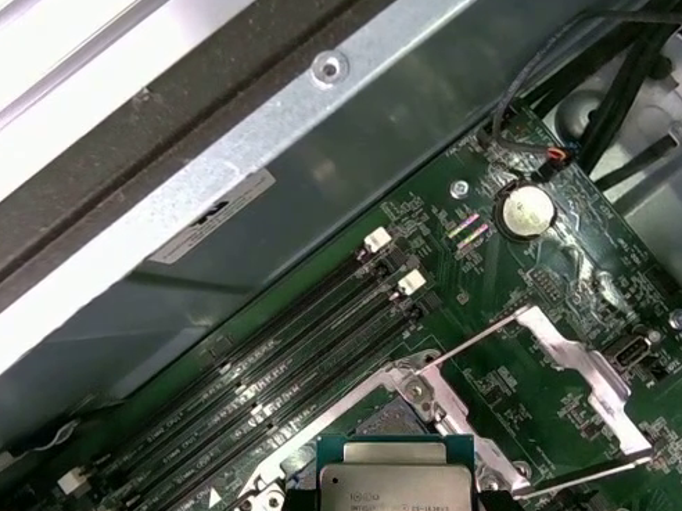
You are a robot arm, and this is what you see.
If I'm looking through this camera, how far away is point (x=147, y=40)?
about 255 millimeters
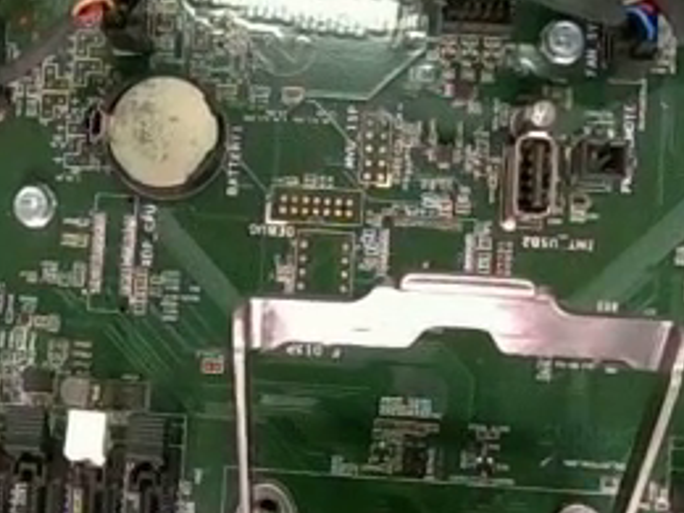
If I'm looking through this camera, how far away is point (x=335, y=17)?
about 193 millimeters
